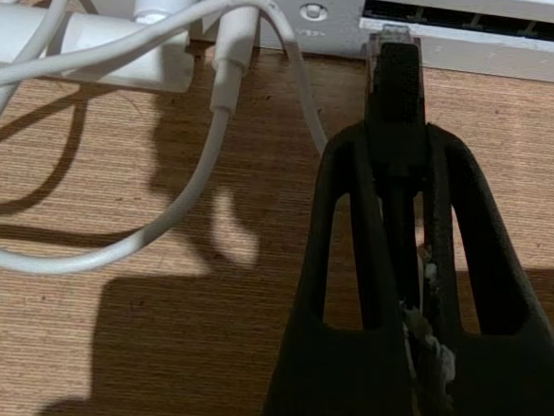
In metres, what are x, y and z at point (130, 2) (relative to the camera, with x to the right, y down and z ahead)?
(-0.034, -0.049, 0.147)

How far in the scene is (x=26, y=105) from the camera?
0.153 metres

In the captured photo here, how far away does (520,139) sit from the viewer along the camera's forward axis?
153 mm

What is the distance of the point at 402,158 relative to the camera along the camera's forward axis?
111 millimetres

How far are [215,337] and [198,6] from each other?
0.232 ft

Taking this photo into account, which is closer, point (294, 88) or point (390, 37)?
point (390, 37)

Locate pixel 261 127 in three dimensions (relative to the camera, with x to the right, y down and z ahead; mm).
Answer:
(-3, -20, 152)

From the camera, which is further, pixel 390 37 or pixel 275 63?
pixel 275 63

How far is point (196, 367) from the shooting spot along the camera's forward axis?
0.444 ft

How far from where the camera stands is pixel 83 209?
146 millimetres

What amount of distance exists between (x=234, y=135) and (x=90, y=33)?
4.0 centimetres

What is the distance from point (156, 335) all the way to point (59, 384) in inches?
0.85

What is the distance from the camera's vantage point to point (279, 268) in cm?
14.2

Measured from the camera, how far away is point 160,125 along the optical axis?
152 mm

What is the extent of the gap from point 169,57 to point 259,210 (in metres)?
0.041

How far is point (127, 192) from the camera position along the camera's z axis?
14.7 cm
